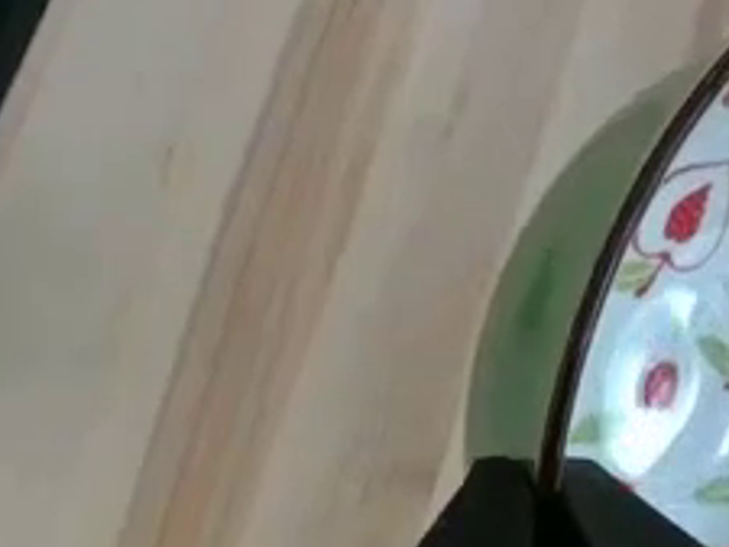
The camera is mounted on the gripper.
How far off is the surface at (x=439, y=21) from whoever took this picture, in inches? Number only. 12.2
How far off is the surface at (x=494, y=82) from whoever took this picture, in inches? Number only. 12.1
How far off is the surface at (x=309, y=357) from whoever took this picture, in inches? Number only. 11.1
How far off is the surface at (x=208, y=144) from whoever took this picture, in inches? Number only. 11.5
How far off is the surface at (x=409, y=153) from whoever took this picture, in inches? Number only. 11.8
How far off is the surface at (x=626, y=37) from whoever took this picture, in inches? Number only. 12.5
